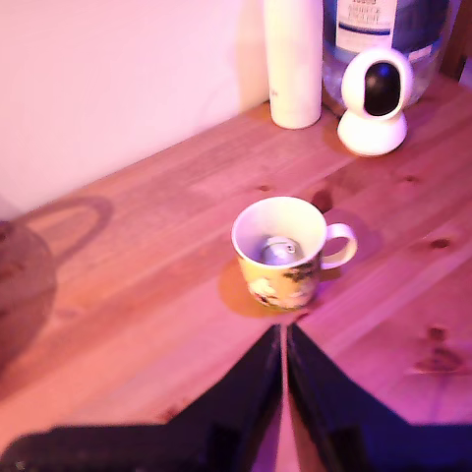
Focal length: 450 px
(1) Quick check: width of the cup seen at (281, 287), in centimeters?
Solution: approx. 9.0 centimeters
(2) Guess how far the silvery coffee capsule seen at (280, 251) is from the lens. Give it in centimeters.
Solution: approx. 42.1 centimeters
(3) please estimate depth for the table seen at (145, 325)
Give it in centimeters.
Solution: approx. 41.6 centimeters
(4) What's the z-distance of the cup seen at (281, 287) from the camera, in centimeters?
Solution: approx. 37.9 centimeters
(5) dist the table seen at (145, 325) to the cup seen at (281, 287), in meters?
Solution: approx. 0.137 meters
